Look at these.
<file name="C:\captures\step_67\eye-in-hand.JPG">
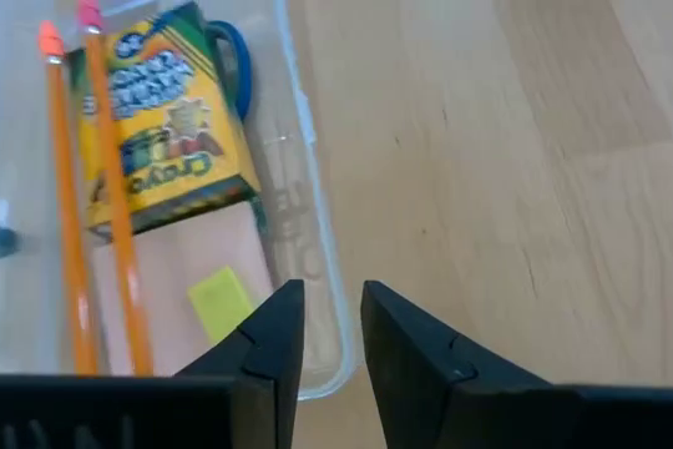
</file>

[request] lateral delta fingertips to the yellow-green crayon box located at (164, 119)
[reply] Left 70 millimetres
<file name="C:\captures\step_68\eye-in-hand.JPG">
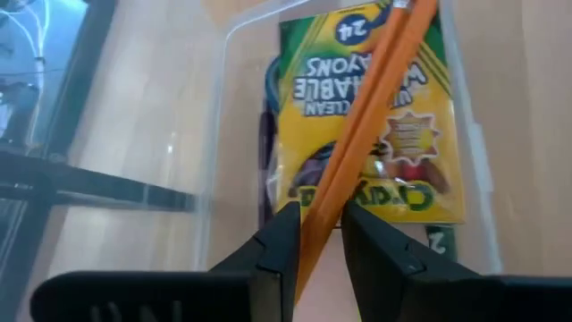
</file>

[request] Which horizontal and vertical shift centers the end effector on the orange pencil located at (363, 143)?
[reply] Right 17 millimetres, up 26 millimetres
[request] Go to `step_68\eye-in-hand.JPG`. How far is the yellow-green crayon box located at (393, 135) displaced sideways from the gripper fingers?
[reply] Right 30 millimetres
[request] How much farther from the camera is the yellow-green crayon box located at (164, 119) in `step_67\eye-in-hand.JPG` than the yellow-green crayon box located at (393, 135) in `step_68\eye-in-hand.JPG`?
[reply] 70 millimetres
